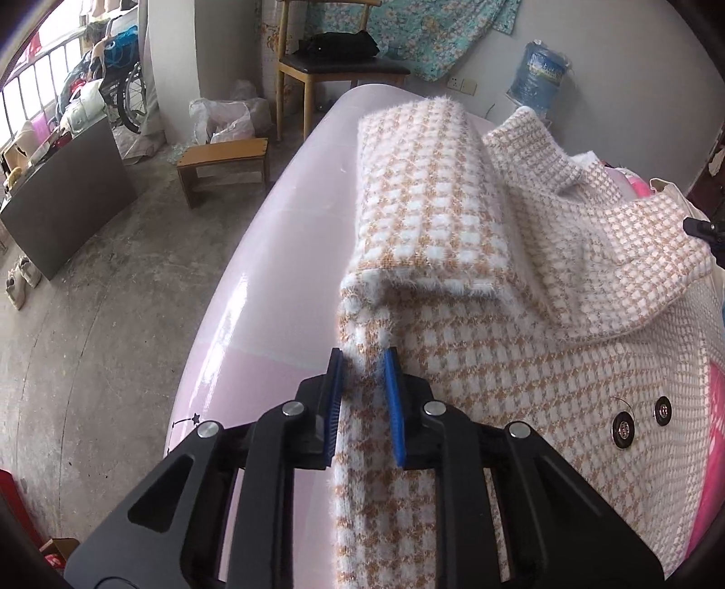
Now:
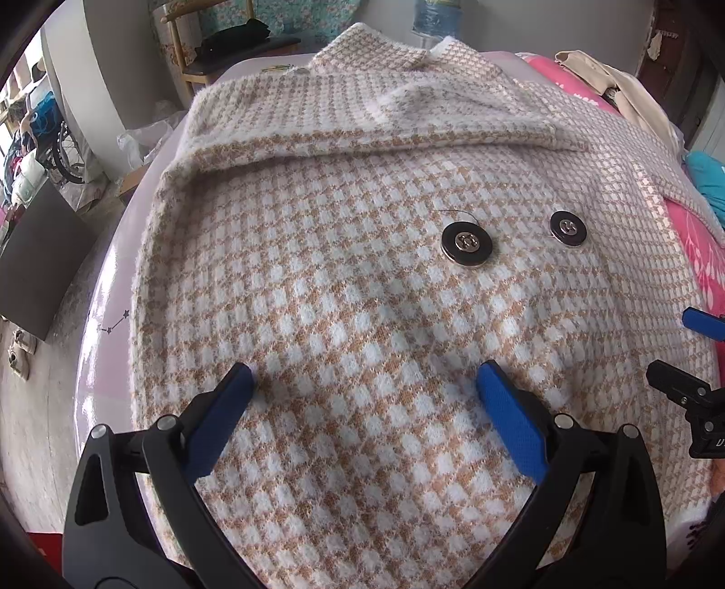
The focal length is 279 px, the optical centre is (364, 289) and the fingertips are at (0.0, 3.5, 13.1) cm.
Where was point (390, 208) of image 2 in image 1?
[588, 390]
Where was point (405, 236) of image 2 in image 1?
[592, 418]
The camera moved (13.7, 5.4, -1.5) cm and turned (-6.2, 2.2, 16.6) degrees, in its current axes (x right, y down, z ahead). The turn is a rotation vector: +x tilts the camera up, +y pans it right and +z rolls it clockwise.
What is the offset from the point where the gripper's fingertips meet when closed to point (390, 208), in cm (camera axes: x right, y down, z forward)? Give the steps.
In image 1: (588, 390)
Lens distortion: too large to triangulate
Depth by eye ≈ 15.0 cm
Right of the camera = (x − centre x) × depth / focal length = (390 − 364) × 15.0 / 279 = 1.4 cm
Down from the camera = (y − centre y) × depth / focal length = (208 − 289) × 15.0 / 279 = -4.4 cm
From the fingertips = (right, down, depth) − fingertips = (1.4, -4.4, 15.0) − (0.0, 3.5, 13.1) = (1.4, -7.9, 1.9) cm
Between the fingers? no
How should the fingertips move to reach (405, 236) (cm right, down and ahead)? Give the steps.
In image 1: (592, 418)
Lens distortion: too large to triangulate
Depth by eye ≈ 14.0 cm
Right of the camera = (x − centre x) × depth / focal length = (405 − 364) × 14.0 / 279 = 2.1 cm
Down from the camera = (y − centre y) × depth / focal length = (236 − 289) × 14.0 / 279 = -2.7 cm
From the fingertips = (right, down, depth) − fingertips = (2.1, -2.7, 14.0) − (0.0, 3.5, 13.1) = (2.1, -6.2, 0.9) cm
Between the fingers? no
